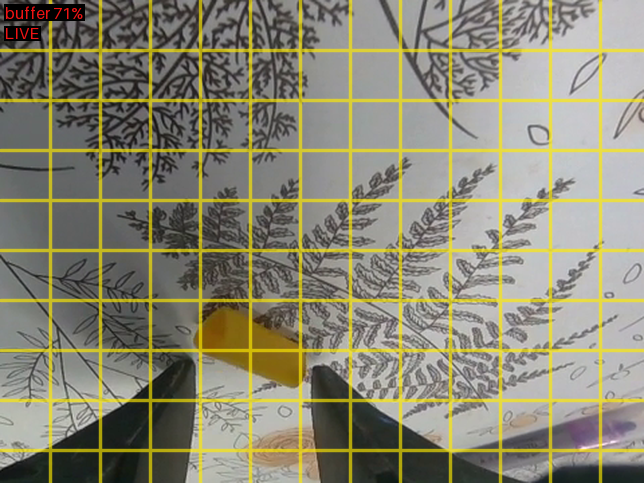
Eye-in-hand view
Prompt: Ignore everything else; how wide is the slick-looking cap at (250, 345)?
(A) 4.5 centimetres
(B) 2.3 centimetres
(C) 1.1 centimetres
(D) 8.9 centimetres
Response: C

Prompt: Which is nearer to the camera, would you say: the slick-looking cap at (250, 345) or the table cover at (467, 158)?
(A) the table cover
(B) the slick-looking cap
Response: A

